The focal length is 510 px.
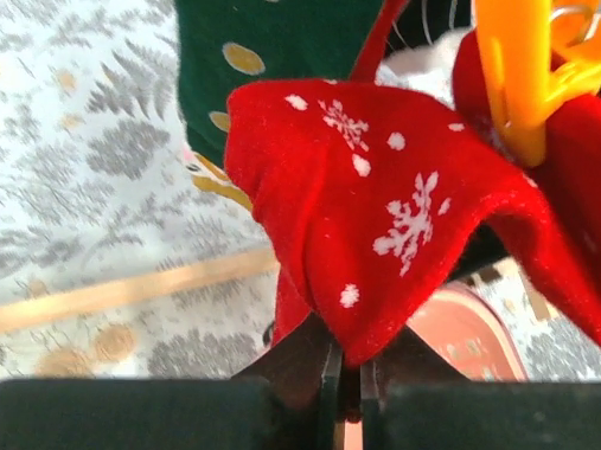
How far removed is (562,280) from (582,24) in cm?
4.6

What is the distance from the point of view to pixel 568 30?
82mm

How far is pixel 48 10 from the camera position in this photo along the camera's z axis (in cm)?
50.9

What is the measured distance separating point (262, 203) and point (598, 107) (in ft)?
0.225

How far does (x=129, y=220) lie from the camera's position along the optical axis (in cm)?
46.3

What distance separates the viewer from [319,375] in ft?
0.254

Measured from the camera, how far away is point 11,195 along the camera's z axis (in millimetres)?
444

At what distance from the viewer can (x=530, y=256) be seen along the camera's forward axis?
90 millimetres

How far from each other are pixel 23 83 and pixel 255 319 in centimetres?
29.2

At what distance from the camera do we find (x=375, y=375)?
0.076 meters

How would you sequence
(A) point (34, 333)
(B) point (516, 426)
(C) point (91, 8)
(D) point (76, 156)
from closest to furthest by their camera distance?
(B) point (516, 426)
(A) point (34, 333)
(D) point (76, 156)
(C) point (91, 8)

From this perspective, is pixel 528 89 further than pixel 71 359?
No

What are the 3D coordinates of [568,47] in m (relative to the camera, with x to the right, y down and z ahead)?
(0.047, -0.031, 0.084)

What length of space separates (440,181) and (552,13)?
3.4cm

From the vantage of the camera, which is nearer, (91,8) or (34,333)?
(34,333)

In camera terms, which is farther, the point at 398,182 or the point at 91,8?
the point at 91,8

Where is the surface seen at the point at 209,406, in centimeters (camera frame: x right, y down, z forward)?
(-0.6, 1.2, 3.3)

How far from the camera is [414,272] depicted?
0.086 meters

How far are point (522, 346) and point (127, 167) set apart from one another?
44.1 cm

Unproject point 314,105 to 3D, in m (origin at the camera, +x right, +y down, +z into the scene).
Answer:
(0.003, -0.026, 0.112)

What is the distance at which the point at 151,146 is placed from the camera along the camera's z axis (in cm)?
49.1

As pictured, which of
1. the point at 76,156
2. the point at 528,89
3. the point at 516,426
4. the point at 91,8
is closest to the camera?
the point at 516,426
